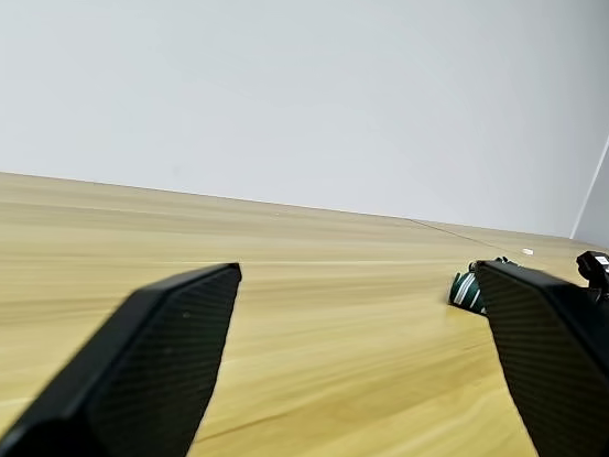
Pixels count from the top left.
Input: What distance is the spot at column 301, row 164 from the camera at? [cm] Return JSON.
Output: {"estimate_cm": 76.0}
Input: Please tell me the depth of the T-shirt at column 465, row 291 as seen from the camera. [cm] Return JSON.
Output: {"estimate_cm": 36.8}
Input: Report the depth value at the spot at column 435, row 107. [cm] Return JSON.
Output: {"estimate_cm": 86.0}
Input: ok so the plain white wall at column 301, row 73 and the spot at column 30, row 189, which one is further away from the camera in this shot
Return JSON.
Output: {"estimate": "plain white wall at column 301, row 73"}
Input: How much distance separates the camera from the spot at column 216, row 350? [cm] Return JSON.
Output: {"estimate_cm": 8.3}
